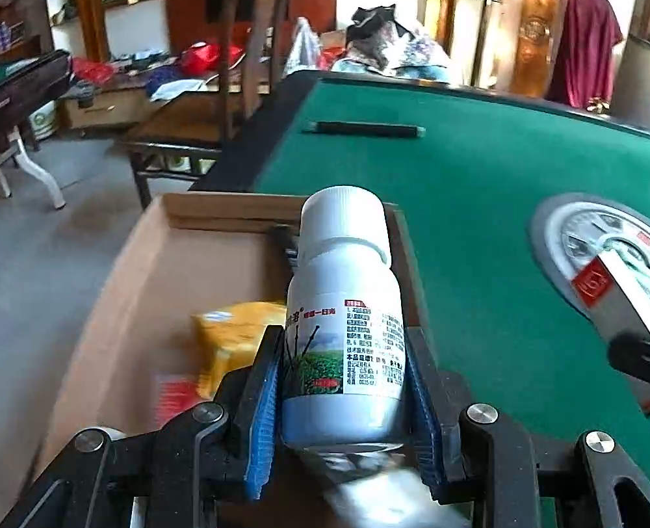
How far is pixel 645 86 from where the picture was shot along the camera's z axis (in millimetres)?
1379

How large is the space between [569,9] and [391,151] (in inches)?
42.25

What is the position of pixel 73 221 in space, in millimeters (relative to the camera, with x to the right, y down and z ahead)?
(-1170, -182, 1588)

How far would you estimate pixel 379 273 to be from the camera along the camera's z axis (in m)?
0.113

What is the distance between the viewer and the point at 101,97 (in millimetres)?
2014

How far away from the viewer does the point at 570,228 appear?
1.200ft

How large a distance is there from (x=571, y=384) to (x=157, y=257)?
1.103ft

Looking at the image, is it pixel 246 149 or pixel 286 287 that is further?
pixel 246 149

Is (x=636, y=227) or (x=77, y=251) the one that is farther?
(x=77, y=251)

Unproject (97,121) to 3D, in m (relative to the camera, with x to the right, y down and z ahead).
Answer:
(-1.436, -0.868, 2.110)

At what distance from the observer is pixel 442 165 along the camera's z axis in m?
0.451

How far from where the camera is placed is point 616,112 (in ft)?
5.166

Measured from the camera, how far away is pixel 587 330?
0.275m

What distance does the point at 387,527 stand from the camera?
0.132 m

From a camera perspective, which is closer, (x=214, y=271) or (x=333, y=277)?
(x=333, y=277)

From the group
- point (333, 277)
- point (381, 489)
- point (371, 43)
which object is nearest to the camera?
point (333, 277)

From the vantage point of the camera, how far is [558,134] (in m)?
0.542

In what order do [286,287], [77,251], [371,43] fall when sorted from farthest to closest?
[371,43] > [77,251] > [286,287]

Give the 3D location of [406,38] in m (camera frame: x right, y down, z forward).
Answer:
(0.375, -1.052, 1.632)

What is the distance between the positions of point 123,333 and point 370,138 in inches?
14.95

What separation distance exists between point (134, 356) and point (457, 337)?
229mm

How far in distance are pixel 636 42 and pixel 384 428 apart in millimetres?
2358

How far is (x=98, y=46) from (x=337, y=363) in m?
2.923
